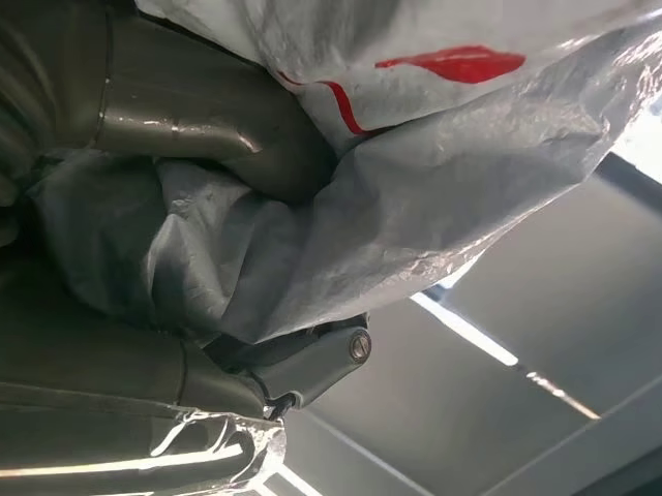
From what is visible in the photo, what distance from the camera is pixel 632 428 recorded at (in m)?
2.230

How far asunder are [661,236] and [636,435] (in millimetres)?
1028

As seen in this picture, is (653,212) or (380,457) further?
(380,457)

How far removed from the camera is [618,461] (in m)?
2.296

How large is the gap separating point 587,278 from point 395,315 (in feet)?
3.164

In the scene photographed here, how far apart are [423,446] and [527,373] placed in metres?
0.790

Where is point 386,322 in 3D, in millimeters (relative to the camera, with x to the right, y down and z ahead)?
(309, 421, 2497)

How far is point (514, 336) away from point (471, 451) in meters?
0.769

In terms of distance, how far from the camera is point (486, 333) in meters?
2.388

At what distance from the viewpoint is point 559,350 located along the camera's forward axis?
228.0 centimetres

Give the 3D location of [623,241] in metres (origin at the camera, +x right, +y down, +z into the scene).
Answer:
(1.363, -0.032, 2.074)

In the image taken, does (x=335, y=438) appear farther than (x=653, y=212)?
Yes

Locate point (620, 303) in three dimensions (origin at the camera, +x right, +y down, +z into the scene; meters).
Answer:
(1.381, 0.265, 2.119)

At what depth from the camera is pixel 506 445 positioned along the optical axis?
2.490 meters

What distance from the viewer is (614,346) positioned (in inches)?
85.76

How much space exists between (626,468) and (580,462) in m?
0.207

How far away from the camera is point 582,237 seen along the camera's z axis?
6.971ft

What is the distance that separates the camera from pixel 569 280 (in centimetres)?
217.6

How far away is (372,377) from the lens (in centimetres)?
263.1

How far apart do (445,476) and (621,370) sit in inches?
46.82
